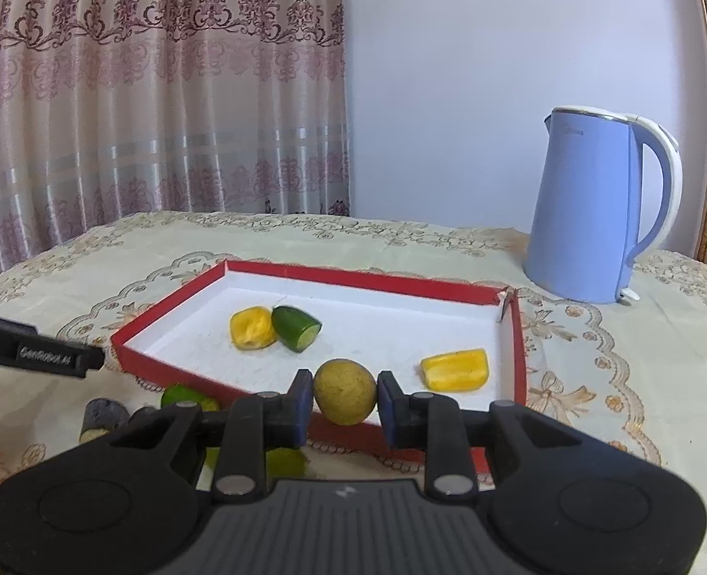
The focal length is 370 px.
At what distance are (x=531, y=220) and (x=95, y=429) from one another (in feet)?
4.030

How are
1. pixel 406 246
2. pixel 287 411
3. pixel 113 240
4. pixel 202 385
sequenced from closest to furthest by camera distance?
pixel 287 411, pixel 202 385, pixel 406 246, pixel 113 240

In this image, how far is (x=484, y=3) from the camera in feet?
2.889

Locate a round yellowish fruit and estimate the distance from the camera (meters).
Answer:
(345, 392), 0.131 meters

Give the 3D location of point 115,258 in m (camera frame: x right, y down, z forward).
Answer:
(-0.402, -0.049, 0.536)

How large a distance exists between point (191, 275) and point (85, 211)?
63.0 cm

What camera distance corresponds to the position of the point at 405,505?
52 millimetres

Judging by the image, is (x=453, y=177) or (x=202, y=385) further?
(x=453, y=177)

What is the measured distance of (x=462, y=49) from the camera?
999 mm

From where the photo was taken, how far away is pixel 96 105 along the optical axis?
0.773 m

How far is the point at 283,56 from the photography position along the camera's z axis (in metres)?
1.127

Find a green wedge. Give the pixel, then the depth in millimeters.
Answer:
(296, 328), 296 millimeters

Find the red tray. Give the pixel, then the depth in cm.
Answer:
[513,366], 25.7 cm

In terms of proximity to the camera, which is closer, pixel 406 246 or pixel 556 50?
pixel 406 246

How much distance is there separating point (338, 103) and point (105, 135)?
2.835 feet

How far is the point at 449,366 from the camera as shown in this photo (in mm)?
260

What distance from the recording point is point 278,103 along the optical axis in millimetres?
1176

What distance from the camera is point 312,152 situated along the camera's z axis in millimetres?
1349

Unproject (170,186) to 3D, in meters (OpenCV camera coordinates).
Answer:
(-0.554, -0.306, 1.005)

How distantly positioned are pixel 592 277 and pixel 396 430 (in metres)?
0.403
